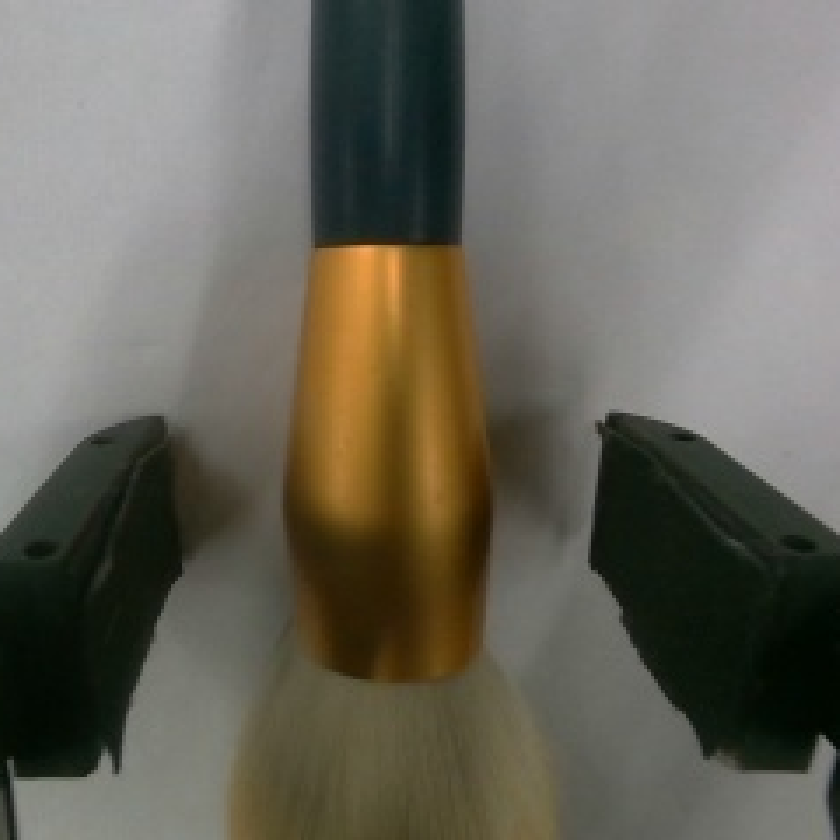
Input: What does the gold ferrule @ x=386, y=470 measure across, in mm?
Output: 20 mm
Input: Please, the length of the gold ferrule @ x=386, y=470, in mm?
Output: 42 mm
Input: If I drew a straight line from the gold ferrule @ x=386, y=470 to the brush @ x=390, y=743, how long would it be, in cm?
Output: 2.6 cm
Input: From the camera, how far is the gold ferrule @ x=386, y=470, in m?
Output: 0.077 m
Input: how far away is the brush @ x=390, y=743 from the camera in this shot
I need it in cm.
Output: 7.1 cm
